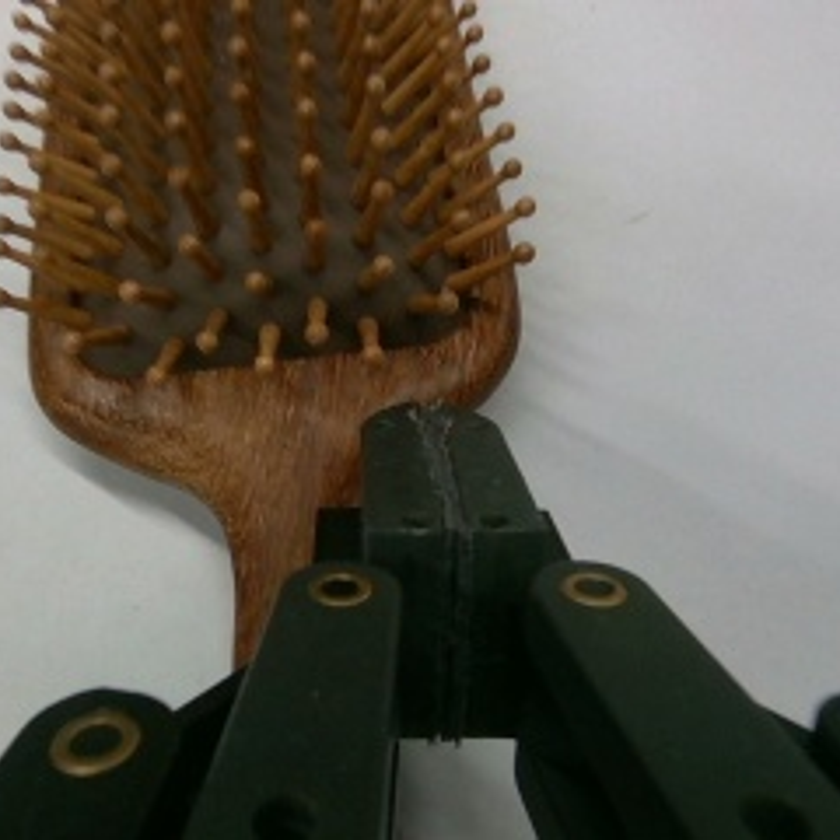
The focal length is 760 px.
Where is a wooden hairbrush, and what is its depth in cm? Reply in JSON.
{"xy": [271, 257], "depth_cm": 10.1}
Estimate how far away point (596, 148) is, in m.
0.159
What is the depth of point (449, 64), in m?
0.107
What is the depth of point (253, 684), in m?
0.057
